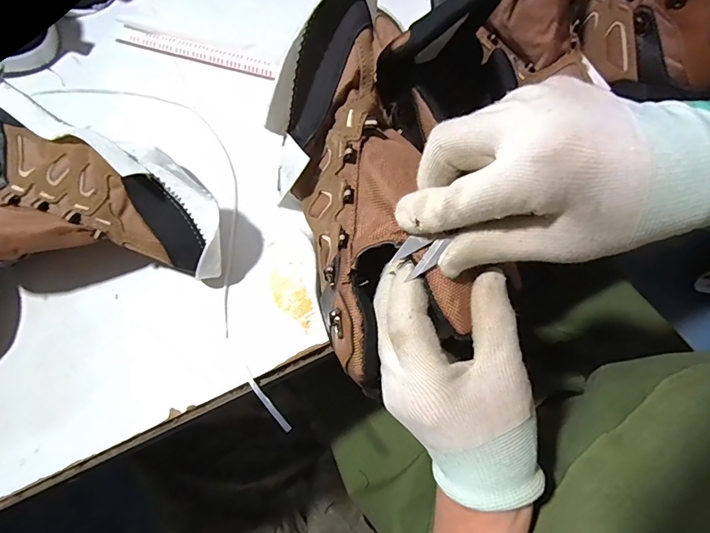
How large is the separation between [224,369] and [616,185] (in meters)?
0.326

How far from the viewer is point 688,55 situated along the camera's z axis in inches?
14.65

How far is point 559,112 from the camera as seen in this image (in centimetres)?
15.7

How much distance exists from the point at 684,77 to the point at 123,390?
0.593 meters

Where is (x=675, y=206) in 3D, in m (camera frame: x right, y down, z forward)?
(0.124, -0.023, 0.159)

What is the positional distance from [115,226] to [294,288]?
161 mm

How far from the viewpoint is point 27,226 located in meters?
0.327

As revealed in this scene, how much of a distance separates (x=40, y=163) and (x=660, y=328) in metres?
0.709

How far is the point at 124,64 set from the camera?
0.487 metres

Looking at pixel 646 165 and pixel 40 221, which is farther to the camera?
pixel 40 221

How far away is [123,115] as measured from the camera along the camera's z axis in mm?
463

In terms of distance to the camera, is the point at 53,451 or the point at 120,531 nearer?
the point at 53,451

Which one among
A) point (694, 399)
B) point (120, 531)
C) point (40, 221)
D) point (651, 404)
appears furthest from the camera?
point (120, 531)

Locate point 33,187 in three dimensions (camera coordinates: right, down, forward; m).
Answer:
(-0.264, -0.064, 0.336)

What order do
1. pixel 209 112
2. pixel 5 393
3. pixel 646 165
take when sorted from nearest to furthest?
pixel 646 165
pixel 5 393
pixel 209 112

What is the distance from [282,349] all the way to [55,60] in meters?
0.454

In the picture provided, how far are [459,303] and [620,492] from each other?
0.120 meters

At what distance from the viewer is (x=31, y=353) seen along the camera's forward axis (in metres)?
0.377

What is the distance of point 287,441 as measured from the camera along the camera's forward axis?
96.6 centimetres

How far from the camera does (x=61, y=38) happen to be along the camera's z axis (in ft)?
1.644

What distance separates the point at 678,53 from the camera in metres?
0.375

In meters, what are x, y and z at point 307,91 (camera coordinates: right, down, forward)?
(-0.030, -0.109, 0.256)
